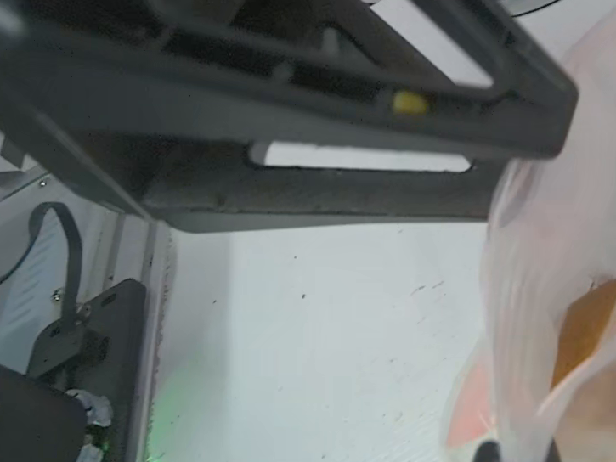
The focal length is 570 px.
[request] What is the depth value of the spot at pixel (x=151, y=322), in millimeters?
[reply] 355 mm.
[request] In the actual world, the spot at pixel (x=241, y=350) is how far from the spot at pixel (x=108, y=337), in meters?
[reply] 0.085 m or so.
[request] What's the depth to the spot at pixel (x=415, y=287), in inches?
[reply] That's 10.5 in.
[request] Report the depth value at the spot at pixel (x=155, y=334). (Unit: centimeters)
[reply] Roughly 35.0 cm.
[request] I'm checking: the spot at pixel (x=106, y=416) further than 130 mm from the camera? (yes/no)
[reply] Yes.
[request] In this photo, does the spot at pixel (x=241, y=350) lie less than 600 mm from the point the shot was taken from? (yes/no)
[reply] Yes.
